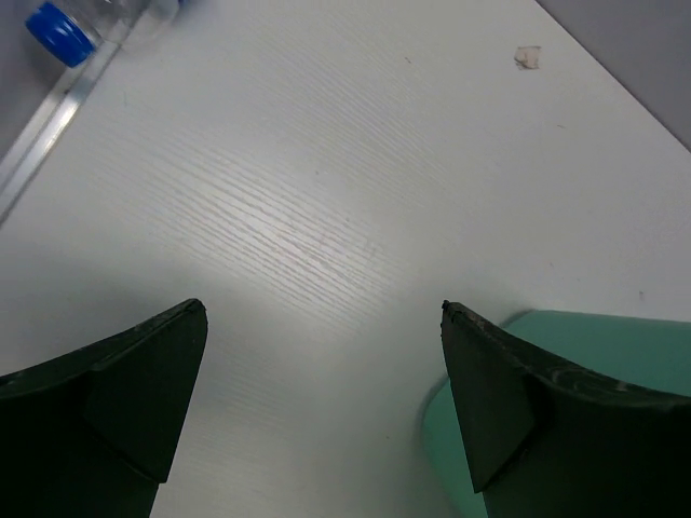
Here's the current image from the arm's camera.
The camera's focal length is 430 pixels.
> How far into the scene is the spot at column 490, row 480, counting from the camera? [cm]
10.1 centimeters.
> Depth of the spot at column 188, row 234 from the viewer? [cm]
28.5 centimeters.
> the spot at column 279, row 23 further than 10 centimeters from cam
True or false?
True.
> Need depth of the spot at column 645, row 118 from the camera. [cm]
42.8 centimeters.
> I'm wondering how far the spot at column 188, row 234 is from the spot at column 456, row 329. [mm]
210 millimeters.
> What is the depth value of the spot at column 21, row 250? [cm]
25.4 centimeters.
